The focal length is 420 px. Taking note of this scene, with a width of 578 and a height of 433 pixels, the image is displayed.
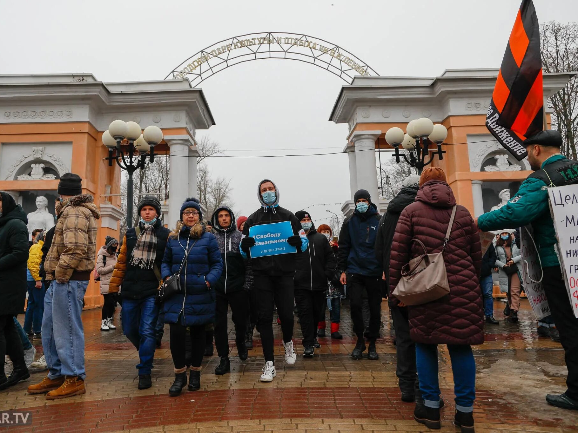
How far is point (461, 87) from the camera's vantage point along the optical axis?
1655cm

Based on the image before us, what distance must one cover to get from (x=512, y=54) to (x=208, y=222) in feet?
17.2

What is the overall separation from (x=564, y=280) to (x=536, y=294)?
0.51 m

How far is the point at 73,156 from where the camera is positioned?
15650 millimetres

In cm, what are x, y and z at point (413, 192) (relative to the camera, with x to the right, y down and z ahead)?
(117, -22, 402)

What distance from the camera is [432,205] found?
3224 millimetres

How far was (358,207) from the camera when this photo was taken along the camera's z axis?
5580 mm

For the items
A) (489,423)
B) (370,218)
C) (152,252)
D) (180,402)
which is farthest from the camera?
(370,218)

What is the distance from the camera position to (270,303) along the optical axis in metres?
4.75

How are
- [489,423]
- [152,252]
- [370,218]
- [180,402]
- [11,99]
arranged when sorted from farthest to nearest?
[11,99] → [370,218] → [152,252] → [180,402] → [489,423]

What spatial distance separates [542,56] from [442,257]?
78.5 feet

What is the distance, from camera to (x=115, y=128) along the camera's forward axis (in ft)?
29.6

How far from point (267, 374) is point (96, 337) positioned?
4.94m

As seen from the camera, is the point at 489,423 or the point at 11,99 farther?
the point at 11,99

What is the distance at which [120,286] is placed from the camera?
490cm

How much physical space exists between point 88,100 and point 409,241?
52.0 feet

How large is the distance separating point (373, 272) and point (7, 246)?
4.18 m

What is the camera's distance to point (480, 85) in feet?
54.3

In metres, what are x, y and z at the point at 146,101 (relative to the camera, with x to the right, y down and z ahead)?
(-5.62, -4.53, 16.43)

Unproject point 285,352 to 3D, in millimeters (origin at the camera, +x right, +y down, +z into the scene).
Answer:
(-50, 1773, 5486)

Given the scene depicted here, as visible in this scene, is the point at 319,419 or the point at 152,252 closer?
the point at 319,419

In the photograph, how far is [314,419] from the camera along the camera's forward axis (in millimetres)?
3323

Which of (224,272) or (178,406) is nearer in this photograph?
(178,406)
